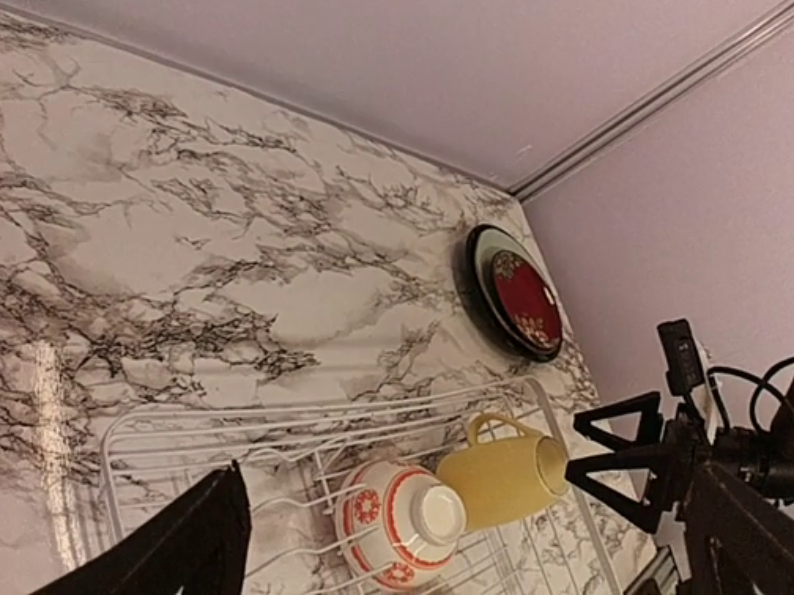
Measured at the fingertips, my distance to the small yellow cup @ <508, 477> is 34.6 centimetres.
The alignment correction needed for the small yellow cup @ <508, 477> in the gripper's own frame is 3.7 centimetres right and 26.6 centimetres down.
